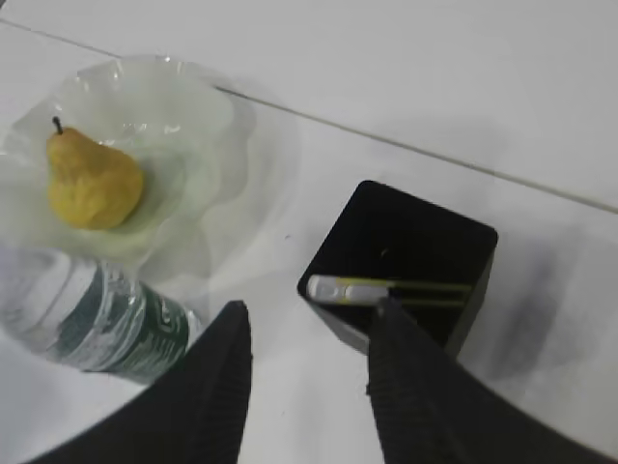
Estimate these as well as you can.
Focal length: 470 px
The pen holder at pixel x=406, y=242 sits 10 inches from the camera.
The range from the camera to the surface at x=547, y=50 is 15 inches.
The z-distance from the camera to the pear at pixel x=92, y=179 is 15 inches.
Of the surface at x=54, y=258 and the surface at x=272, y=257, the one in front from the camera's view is the surface at x=54, y=258.
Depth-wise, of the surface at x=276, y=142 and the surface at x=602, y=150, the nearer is the surface at x=602, y=150.
